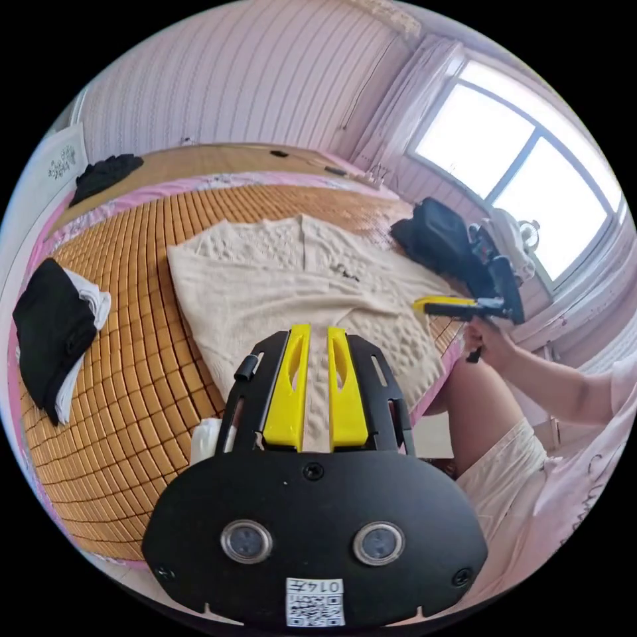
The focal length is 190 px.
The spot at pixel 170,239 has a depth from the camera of 328 millimetres.
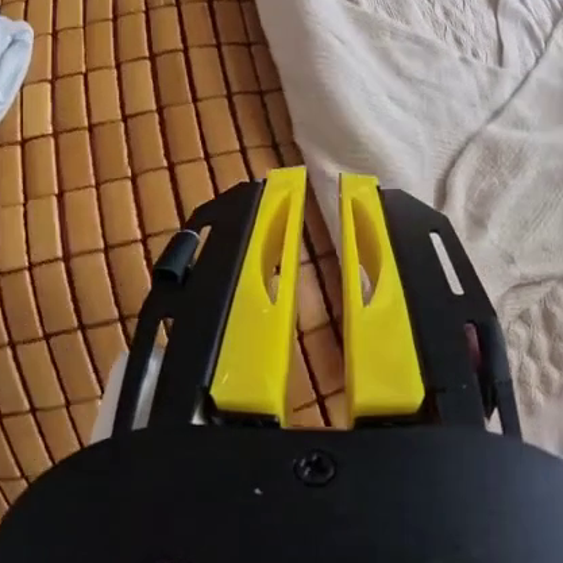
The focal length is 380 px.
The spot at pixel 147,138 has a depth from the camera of 230 millimetres.
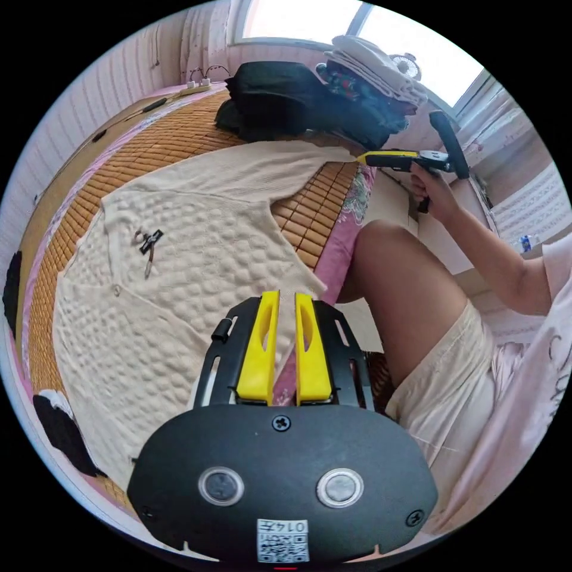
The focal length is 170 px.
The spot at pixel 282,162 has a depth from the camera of 345 millimetres.
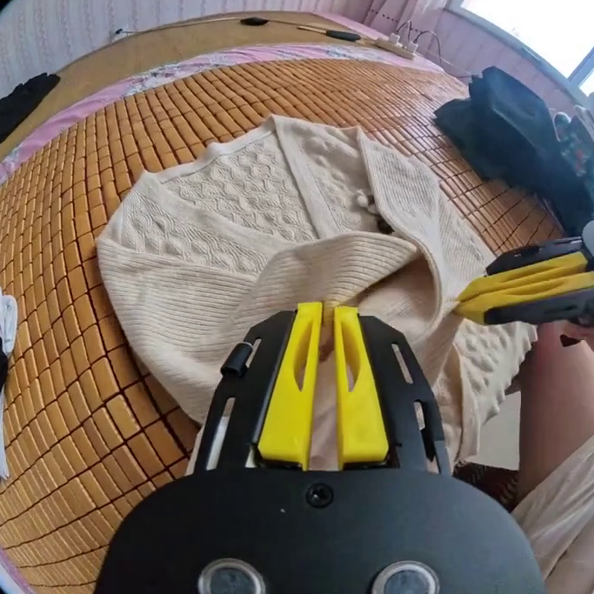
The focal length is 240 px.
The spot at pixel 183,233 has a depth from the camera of 268 millimetres.
